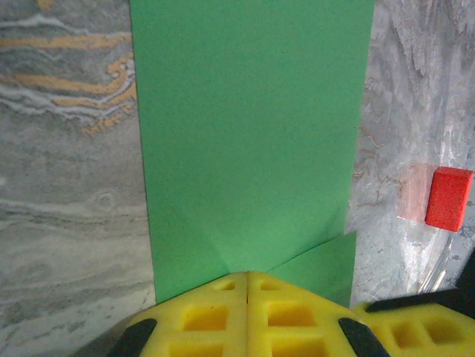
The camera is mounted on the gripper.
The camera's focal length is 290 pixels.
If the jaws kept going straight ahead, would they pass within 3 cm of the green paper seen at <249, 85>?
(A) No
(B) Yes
A
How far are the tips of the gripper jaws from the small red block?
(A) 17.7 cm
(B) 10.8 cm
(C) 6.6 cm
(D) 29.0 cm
D
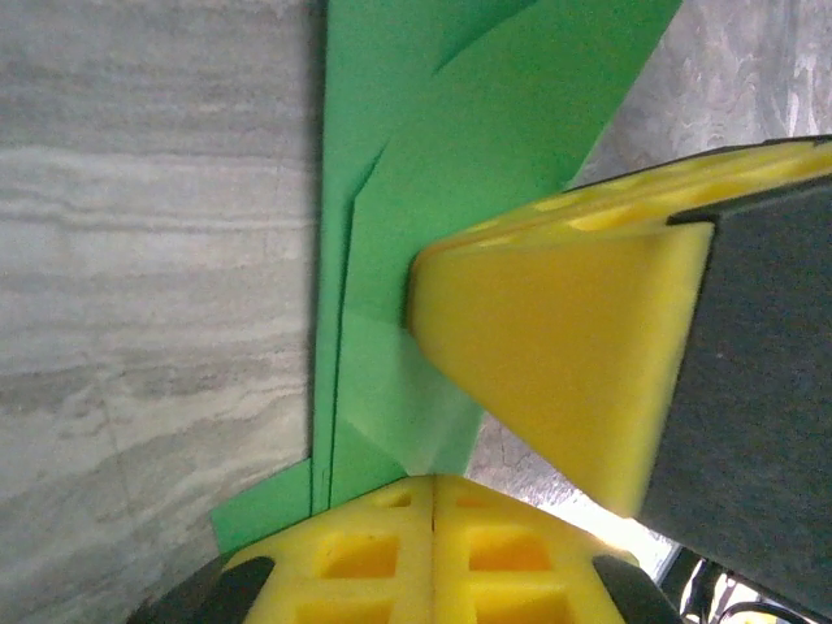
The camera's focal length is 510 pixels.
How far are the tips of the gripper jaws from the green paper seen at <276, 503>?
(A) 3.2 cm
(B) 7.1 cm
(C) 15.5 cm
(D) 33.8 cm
A
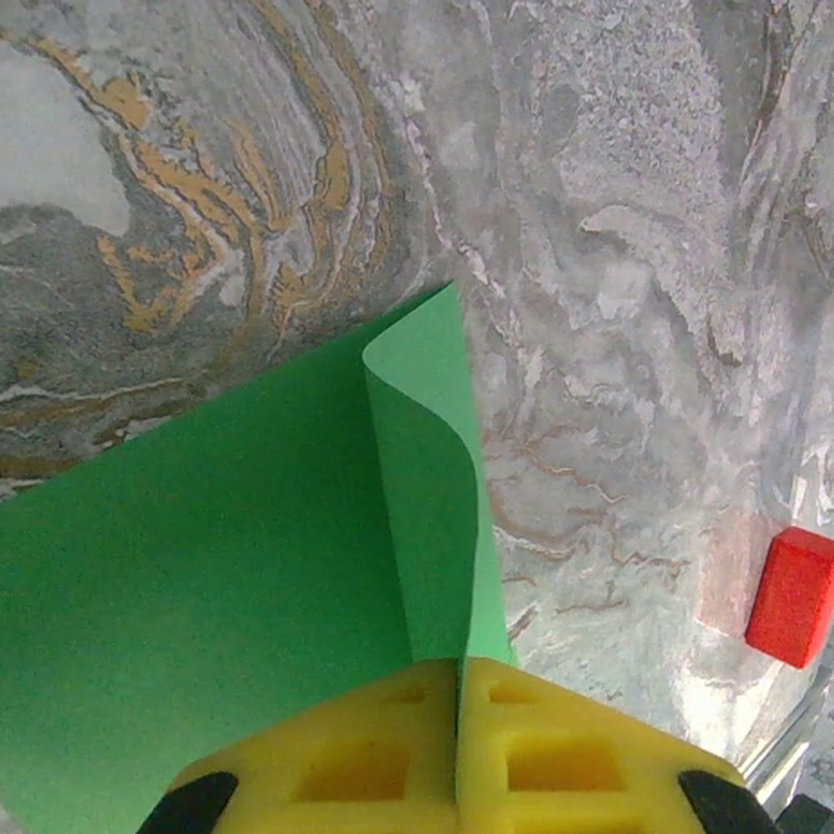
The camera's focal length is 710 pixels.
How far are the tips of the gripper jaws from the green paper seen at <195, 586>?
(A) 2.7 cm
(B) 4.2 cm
B
